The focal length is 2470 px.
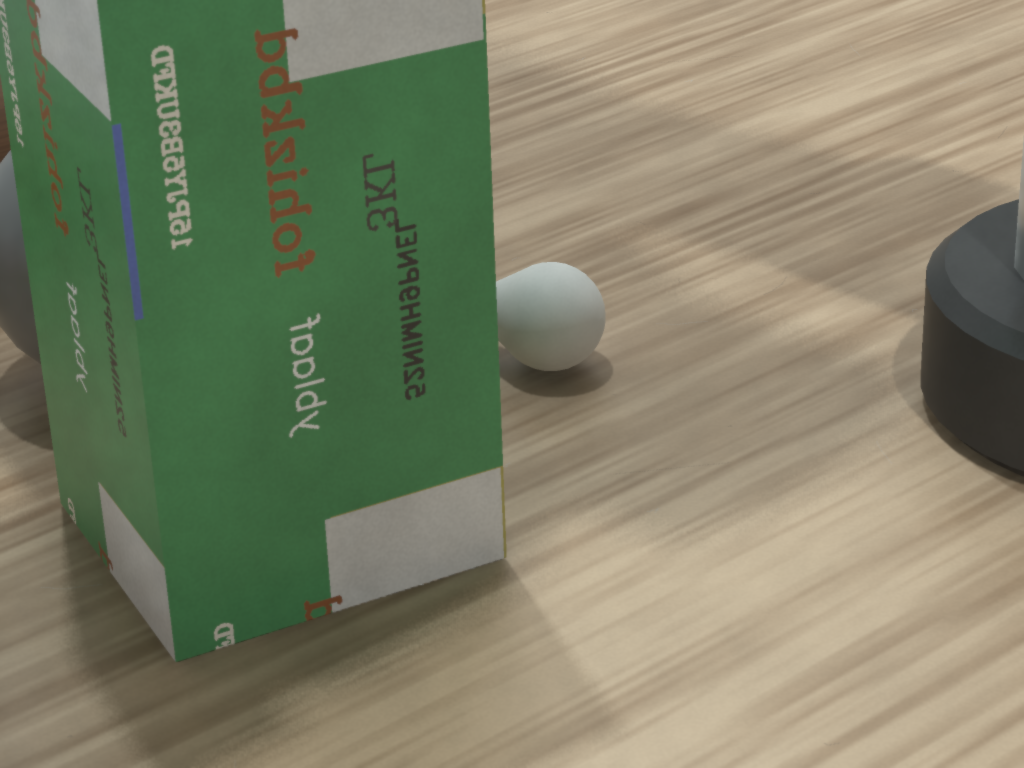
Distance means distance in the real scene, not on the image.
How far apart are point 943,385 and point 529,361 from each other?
99 mm

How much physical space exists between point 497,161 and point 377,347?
23.0 centimetres

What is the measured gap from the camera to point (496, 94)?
2.464 ft

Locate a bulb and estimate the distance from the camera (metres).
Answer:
[549,315], 0.580 metres

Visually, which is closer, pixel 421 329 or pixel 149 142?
pixel 149 142

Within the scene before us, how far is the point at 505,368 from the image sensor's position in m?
0.598

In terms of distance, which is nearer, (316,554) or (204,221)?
(204,221)

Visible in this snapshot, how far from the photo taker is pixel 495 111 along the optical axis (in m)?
0.739

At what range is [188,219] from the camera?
1.484 ft

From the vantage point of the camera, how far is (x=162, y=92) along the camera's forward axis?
0.439 m

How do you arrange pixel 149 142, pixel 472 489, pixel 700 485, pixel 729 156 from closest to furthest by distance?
pixel 149 142, pixel 472 489, pixel 700 485, pixel 729 156

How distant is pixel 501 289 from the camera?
0.590 metres

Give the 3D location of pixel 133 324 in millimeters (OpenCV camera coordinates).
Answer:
(-70, -11, 458)

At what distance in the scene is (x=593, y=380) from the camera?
59.1 cm

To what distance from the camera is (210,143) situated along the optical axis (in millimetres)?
448

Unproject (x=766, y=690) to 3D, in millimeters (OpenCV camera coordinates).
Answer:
(50, 60, 480)

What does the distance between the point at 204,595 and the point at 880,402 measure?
0.176 metres

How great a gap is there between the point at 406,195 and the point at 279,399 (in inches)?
1.84
